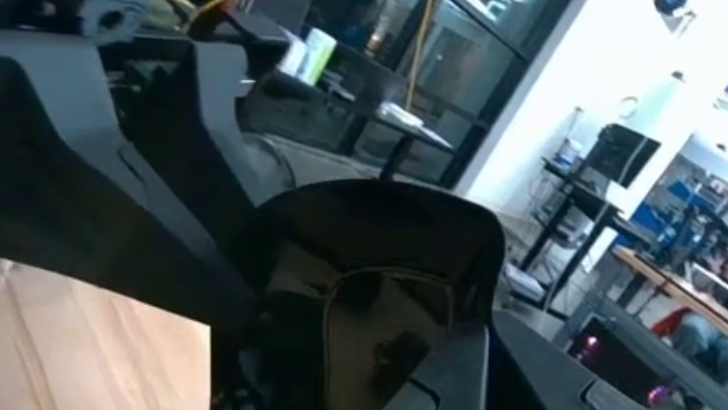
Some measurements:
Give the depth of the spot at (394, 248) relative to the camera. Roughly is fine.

Approximately 12 centimeters

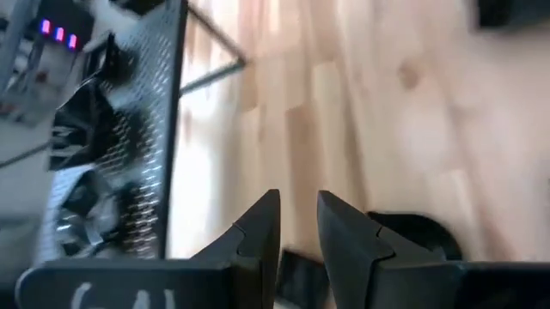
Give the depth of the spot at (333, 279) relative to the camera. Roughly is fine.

Approximately 8 centimeters

